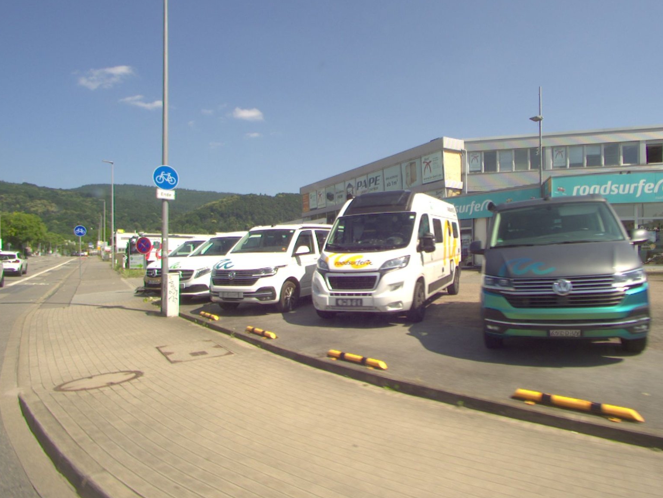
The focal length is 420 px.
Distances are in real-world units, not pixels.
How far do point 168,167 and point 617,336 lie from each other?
33.2 feet

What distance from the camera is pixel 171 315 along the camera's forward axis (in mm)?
10260

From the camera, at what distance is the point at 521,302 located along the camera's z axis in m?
4.69

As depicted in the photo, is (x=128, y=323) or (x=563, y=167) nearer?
(x=128, y=323)

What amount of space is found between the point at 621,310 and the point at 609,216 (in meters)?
1.65

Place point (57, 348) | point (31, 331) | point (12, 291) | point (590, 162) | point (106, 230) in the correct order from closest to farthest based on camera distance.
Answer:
point (57, 348), point (31, 331), point (12, 291), point (590, 162), point (106, 230)

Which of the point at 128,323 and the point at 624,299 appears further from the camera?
the point at 128,323

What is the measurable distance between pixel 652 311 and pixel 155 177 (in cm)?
1033

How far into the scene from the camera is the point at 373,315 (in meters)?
8.57

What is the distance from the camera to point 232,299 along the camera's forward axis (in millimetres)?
9140

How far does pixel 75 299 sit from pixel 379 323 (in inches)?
451

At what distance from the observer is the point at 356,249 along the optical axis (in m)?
7.83

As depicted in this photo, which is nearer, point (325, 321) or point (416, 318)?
point (416, 318)

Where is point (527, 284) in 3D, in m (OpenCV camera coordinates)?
(2.23, 0.39, 4.66)

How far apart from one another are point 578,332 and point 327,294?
4158 millimetres

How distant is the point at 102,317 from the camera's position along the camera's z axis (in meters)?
10.4

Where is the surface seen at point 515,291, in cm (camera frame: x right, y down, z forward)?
(212, 47, 471)

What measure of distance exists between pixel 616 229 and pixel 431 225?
12.7 ft

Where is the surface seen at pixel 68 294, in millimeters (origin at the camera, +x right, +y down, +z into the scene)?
(-9897, 1655, 16694)

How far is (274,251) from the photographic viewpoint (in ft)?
31.5

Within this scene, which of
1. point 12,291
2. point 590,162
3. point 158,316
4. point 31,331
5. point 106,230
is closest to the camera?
point 31,331

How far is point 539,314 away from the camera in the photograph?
453 centimetres

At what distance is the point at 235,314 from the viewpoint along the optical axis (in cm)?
943
